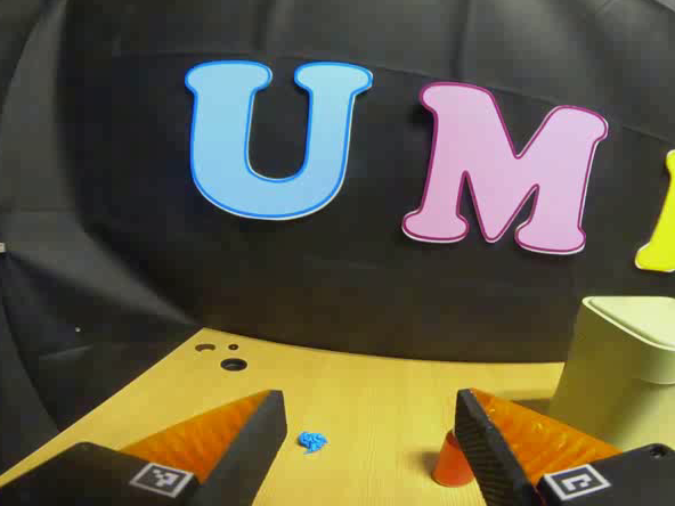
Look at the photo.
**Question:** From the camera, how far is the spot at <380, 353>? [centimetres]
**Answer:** 74.5

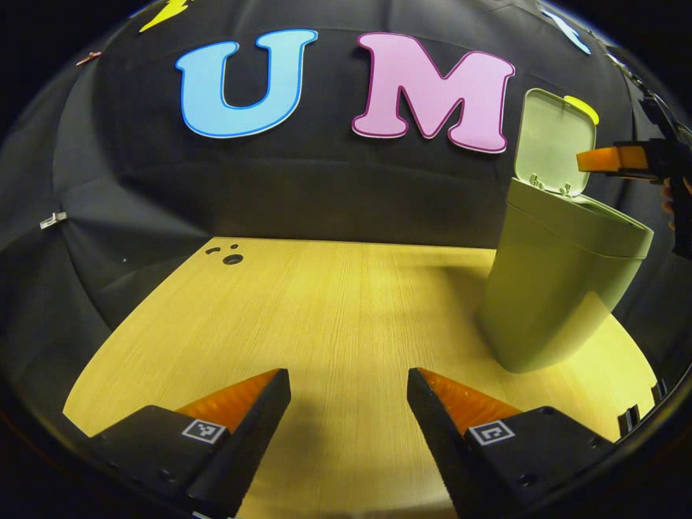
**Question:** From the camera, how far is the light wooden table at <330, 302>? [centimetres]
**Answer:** 47.5

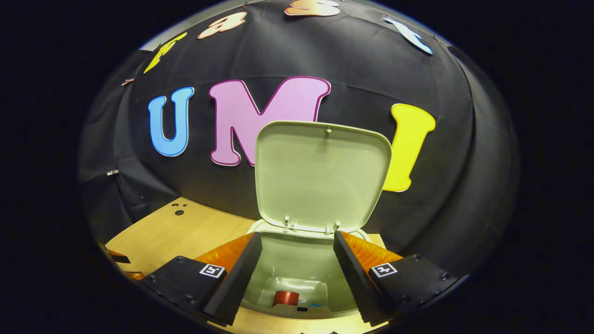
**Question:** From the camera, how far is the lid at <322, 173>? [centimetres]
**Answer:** 19.6

